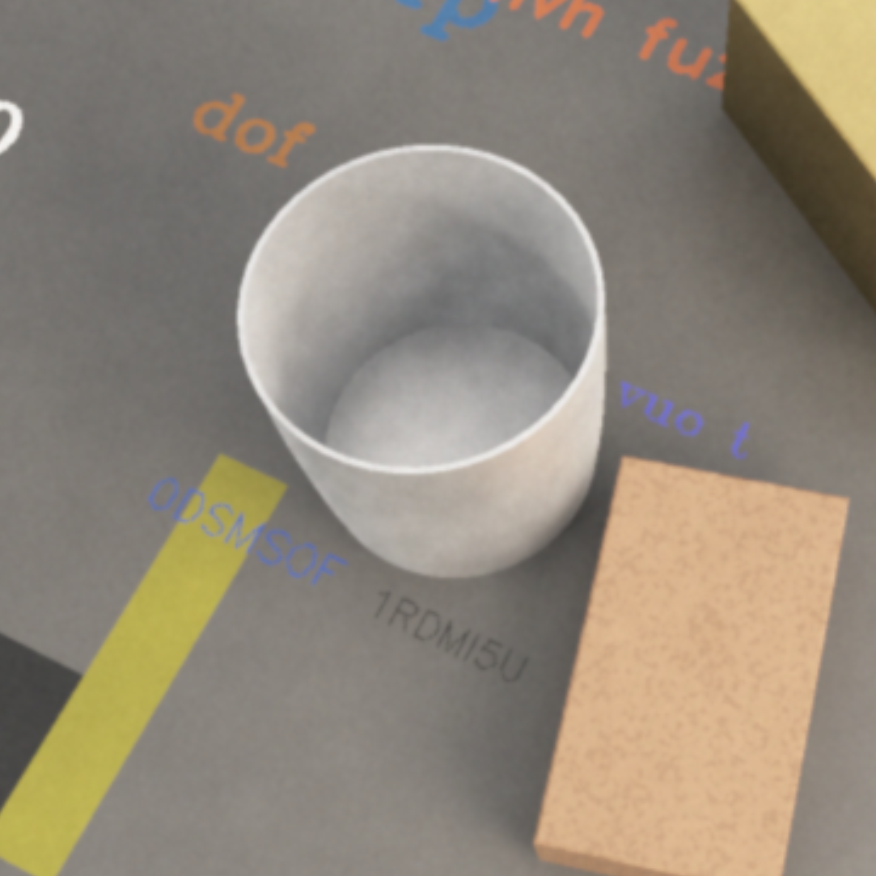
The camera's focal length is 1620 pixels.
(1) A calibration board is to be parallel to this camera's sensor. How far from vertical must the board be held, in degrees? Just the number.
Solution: 65
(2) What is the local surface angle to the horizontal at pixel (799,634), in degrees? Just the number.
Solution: 0
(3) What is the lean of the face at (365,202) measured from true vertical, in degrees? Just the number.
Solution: 1
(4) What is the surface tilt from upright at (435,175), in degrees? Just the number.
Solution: 0
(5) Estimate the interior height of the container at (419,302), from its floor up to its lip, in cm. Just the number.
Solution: 8.4
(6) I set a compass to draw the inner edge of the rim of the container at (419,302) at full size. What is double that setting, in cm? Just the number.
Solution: 8.4
